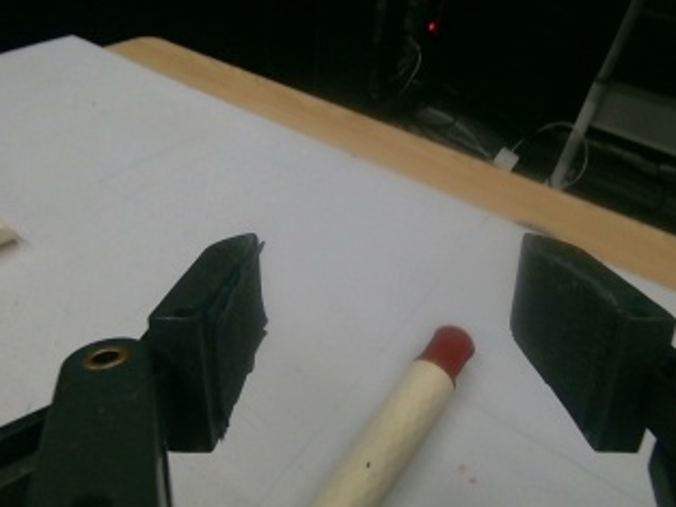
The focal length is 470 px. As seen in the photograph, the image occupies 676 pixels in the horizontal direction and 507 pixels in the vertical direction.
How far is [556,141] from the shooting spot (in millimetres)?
1609

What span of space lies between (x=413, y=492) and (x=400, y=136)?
341 millimetres

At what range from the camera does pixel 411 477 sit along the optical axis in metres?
0.199

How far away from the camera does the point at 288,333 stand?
0.253 metres

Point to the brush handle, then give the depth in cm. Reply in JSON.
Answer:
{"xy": [385, 439], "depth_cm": 18.7}

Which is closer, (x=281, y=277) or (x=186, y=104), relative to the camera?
(x=281, y=277)

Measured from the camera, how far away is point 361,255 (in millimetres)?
302

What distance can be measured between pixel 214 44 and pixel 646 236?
4.016 ft

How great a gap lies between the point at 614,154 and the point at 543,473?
1.835 metres

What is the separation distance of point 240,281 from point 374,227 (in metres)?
0.244

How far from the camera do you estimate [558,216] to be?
373 millimetres

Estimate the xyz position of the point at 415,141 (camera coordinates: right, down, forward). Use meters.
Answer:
(0.075, -0.108, 0.452)

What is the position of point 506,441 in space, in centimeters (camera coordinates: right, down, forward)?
(7.8, 8.7, 21.3)

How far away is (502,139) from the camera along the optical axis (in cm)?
177.5

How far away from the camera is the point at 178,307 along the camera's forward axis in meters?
0.072

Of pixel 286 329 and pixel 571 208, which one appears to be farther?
pixel 571 208

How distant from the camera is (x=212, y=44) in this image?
1280 millimetres
